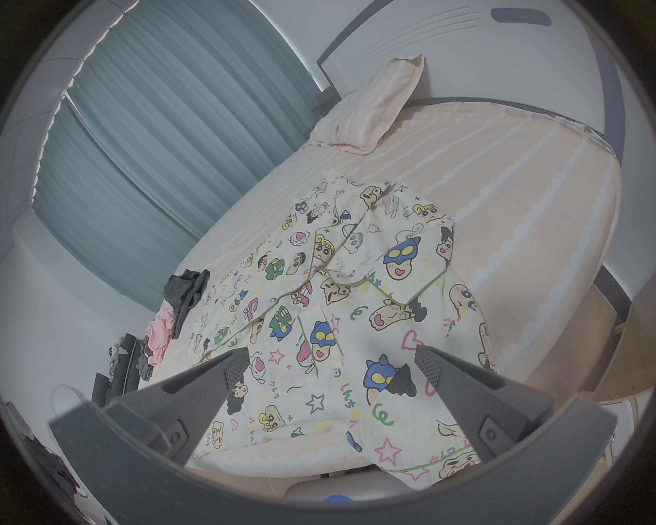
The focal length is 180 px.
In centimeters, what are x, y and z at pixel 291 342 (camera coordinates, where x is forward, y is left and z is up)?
(23.1, 5.0, -11.1)

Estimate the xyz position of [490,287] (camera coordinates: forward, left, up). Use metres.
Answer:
(0.138, -0.164, -0.025)

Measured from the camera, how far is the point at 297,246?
35.6 cm

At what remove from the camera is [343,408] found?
147 millimetres

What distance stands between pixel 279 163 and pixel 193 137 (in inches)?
30.45

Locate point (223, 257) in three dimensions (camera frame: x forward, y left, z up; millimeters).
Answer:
(615, 397, 21)

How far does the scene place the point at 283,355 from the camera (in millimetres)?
225

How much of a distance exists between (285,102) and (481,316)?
1.775m

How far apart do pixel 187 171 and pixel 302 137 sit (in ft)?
3.407

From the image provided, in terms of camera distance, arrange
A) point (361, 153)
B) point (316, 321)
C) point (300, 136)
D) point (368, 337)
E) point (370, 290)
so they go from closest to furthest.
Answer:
1. point (368, 337)
2. point (370, 290)
3. point (316, 321)
4. point (361, 153)
5. point (300, 136)

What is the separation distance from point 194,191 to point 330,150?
1.360m

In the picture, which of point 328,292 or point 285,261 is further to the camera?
point 285,261

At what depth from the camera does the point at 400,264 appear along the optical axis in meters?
0.186

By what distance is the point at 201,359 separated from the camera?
0.322m

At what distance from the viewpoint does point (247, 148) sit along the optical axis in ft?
4.066

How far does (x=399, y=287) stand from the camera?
18.0 cm

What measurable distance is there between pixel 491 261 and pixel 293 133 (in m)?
1.668

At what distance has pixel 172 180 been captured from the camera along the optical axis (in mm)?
1143

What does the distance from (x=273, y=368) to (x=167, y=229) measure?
1.923 m

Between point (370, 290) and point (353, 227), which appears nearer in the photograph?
point (370, 290)

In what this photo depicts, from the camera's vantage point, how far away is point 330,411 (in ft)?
0.499

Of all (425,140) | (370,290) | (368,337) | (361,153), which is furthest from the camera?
(361,153)

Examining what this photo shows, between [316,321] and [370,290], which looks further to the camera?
[316,321]
